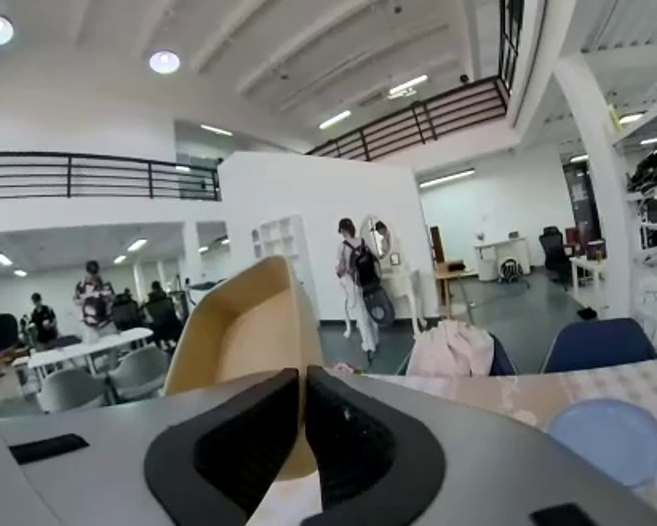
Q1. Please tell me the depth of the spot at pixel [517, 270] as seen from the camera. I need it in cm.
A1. Roughly 392.0 cm.

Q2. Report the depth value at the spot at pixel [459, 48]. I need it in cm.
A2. Roughly 477.4 cm.

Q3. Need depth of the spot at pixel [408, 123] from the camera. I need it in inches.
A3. Roughly 170.0 in.

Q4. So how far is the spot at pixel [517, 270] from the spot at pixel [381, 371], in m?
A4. Roughly 3.538 m.

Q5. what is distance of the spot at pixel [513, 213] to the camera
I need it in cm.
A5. Roughly 428.1 cm.

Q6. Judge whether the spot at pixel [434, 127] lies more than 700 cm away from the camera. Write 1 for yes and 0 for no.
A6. 0

